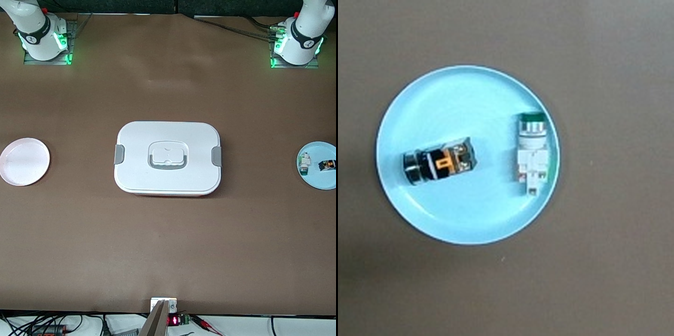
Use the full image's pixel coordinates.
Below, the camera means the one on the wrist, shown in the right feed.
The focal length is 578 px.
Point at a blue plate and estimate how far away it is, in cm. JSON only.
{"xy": [459, 214], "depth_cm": 60.8}
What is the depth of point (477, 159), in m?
0.599
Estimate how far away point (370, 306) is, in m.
0.634
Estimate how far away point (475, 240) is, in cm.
59.8
